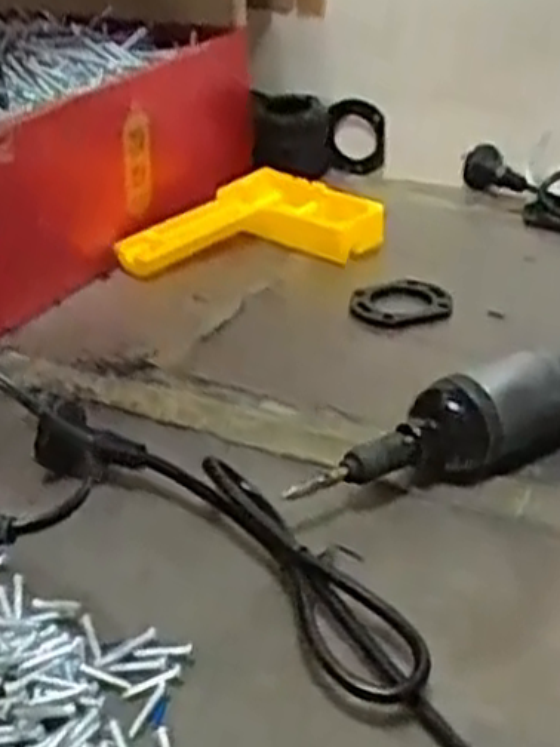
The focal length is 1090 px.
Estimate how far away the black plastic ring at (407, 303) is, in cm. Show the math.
Opposite edges: (349, 314), (451, 296)
Real size ≈ 6.0 cm
Size in pixels = √((451 - 349)² + (314 - 296)²) = 104 px
Distance from the camera = focal length × real size / size in pixels = 1090 × 6.0 / 104 = 62.9 cm
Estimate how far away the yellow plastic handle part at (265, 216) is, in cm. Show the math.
Opposite edges: (114, 245), (385, 228)
Real size ≈ 18.0 cm
Size in pixels = √((385 - 114)² + (245 - 228)²) = 272 px
Distance from the camera = focal length × real size / size in pixels = 1090 × 18.0 / 272 = 72.1 cm
